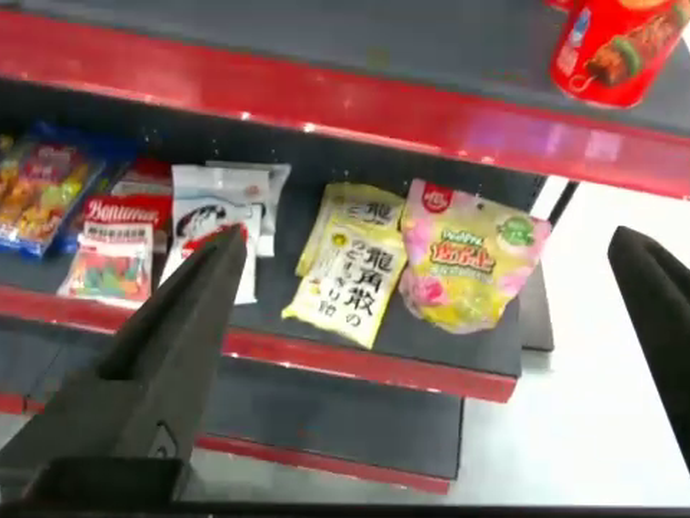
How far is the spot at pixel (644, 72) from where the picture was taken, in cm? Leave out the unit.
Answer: 26.7
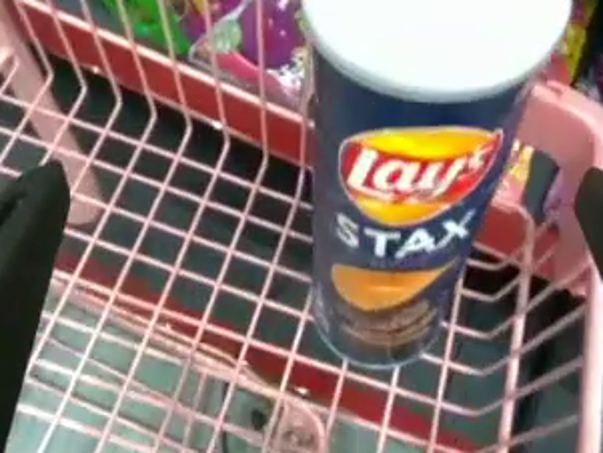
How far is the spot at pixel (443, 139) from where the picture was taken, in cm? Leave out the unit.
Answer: 17.5
